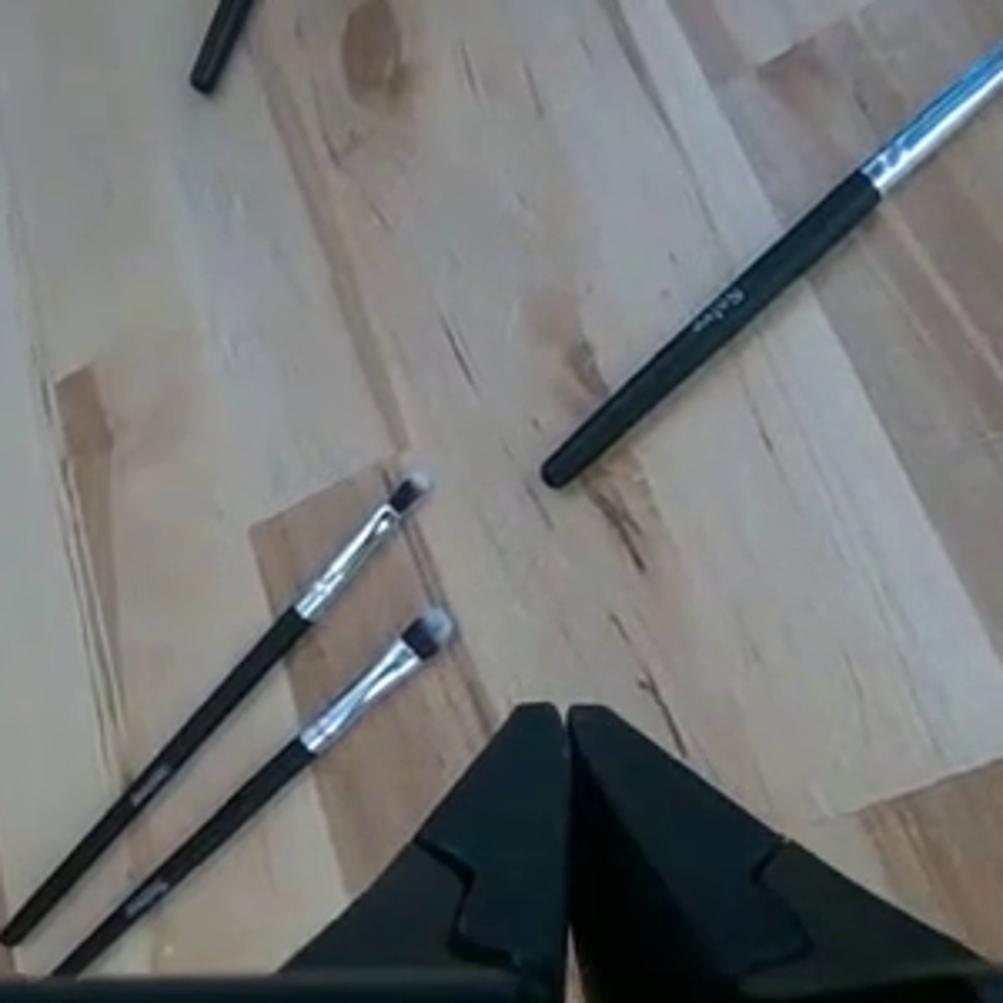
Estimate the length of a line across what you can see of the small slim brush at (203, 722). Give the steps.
True size: about 14.6 cm
Edges: (4, 944), (427, 474)
Size in pixels = sqrt((427 - 4)^2 + (944 - 474)^2) = 632 px
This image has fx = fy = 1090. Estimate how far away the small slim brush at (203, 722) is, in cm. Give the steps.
Depth = focal length * true size / size in pixels = 1090 * 14.6 / 632 = 25.2 cm
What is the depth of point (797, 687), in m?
0.194
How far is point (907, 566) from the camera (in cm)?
19.1
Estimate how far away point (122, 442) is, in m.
0.267
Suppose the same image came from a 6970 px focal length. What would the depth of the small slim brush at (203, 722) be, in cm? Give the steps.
Depth = focal length * true size / size in pixels = 6970 * 14.6 / 632 = 161.0 cm
